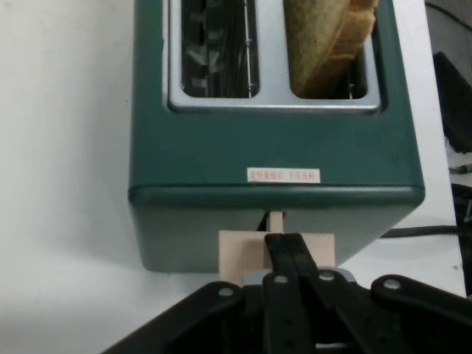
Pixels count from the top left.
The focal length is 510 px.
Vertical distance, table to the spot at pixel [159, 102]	159 mm
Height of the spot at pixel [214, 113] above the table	160 mm
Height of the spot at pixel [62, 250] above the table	0 mm
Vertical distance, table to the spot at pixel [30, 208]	0 mm
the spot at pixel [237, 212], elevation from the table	147 mm
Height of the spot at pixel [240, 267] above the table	132 mm
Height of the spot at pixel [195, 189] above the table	158 mm
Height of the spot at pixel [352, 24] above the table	172 mm
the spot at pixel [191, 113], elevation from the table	159 mm
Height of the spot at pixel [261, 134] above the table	160 mm
